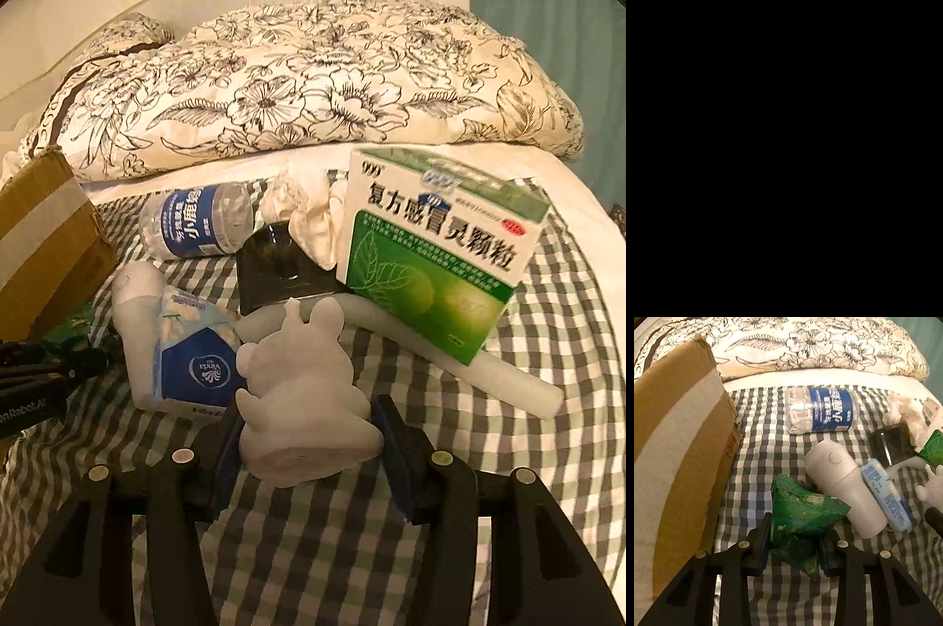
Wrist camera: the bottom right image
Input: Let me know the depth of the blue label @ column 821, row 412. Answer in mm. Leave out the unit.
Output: 155
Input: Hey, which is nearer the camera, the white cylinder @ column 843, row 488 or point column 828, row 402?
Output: white cylinder @ column 843, row 488
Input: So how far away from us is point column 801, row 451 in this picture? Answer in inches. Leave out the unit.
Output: 7.2
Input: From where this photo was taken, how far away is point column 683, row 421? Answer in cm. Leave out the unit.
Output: 7.9
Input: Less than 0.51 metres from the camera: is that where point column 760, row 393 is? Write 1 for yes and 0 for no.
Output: 1
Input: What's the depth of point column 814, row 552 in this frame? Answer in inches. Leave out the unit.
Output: 3.7
